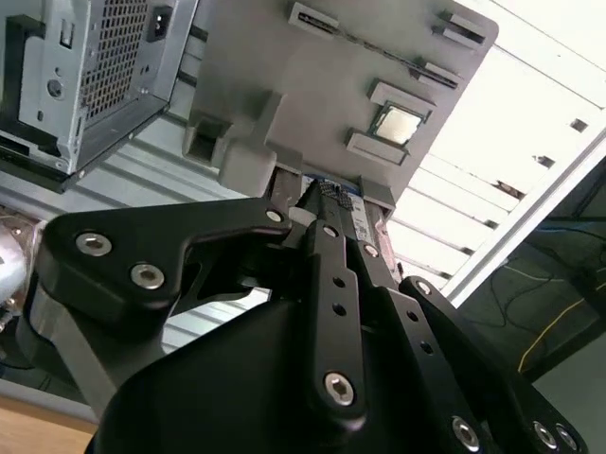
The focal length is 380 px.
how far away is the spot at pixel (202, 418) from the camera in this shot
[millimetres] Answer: roughly 56 millimetres
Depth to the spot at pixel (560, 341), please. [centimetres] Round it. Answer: roughly 165 centimetres
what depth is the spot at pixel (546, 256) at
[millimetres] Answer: roughly 1365 millimetres
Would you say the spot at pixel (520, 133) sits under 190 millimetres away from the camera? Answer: no
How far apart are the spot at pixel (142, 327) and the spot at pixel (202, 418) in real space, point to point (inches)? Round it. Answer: roughly 1 inch
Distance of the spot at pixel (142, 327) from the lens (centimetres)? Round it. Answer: roughly 7 centimetres
